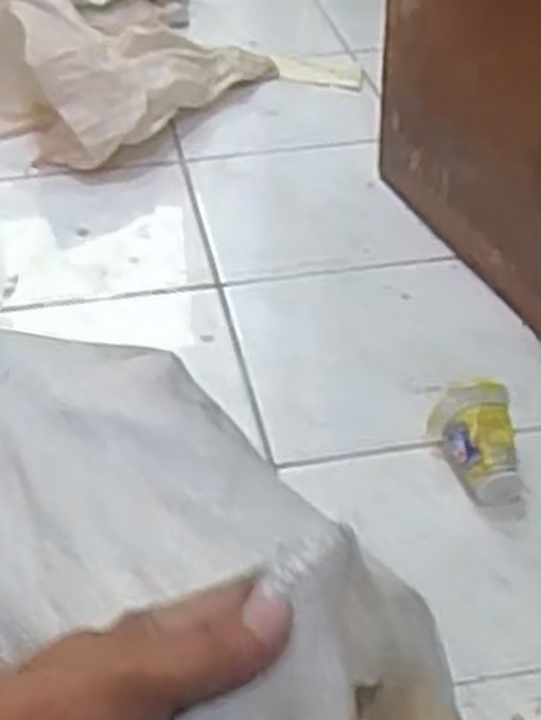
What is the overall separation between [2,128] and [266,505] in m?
0.976

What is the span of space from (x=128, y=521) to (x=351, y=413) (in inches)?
20.06

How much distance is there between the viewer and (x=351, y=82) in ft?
5.202

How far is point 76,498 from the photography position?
23.86 inches

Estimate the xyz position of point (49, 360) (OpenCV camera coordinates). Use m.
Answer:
(-0.144, 0.001, 0.714)

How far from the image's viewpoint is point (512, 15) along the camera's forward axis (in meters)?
1.072

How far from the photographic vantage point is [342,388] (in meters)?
1.091

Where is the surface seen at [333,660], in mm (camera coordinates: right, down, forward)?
(23, 111, 403)

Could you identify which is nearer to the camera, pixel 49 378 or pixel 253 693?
pixel 253 693

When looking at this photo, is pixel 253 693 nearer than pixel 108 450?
Yes

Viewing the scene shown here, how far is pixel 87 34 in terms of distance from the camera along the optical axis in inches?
58.15

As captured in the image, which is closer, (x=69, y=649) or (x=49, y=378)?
(x=69, y=649)

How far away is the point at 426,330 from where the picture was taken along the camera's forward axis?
1.131 meters

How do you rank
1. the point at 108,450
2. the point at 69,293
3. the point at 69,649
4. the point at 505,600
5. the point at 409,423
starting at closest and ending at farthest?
the point at 69,649 → the point at 108,450 → the point at 505,600 → the point at 409,423 → the point at 69,293

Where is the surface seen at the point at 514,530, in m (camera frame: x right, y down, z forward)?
(0.200, 0.141, 0.899)

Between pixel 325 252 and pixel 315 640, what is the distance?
2.859 feet

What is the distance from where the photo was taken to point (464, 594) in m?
0.843

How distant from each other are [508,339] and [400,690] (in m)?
0.636

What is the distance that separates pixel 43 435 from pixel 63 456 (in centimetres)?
2.4

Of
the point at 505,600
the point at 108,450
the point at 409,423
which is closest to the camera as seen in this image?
the point at 108,450

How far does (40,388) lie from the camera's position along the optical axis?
693mm

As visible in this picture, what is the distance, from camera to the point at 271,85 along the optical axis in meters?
1.556

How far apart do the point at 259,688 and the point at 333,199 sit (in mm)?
1011
